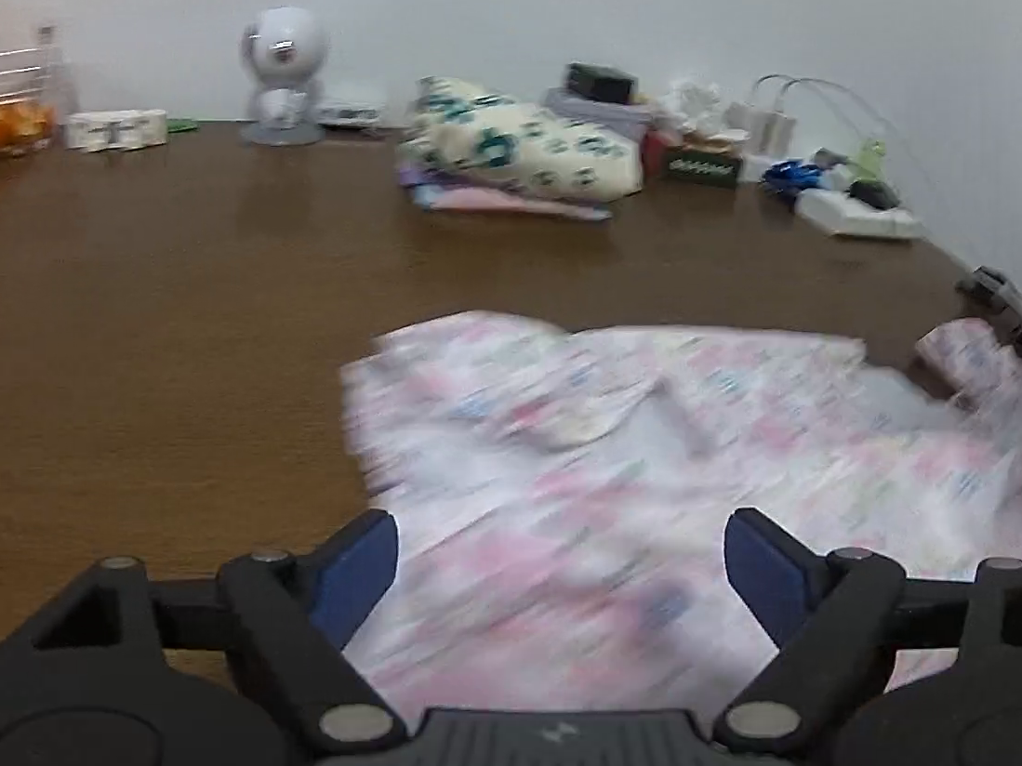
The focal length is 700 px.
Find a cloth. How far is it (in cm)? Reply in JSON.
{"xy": [478, 135], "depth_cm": 49.3}
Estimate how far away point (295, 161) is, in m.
0.57
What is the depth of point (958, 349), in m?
0.41
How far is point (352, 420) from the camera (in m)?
0.29
